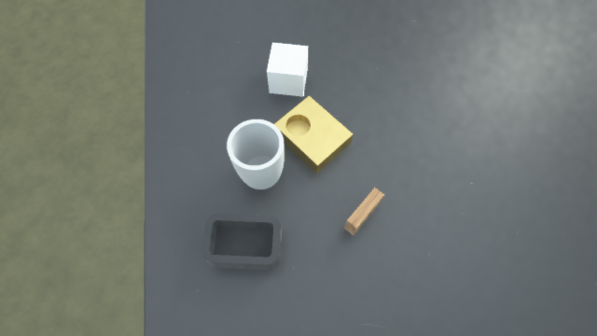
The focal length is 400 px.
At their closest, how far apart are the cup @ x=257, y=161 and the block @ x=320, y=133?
2.0 centimetres
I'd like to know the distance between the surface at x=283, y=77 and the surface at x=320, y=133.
8.9 centimetres
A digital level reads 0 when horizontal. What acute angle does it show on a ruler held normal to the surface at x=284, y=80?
0 deg
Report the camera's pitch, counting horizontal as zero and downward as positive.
66 deg
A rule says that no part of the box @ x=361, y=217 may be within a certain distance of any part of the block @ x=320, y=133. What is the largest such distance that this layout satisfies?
6.7 centimetres
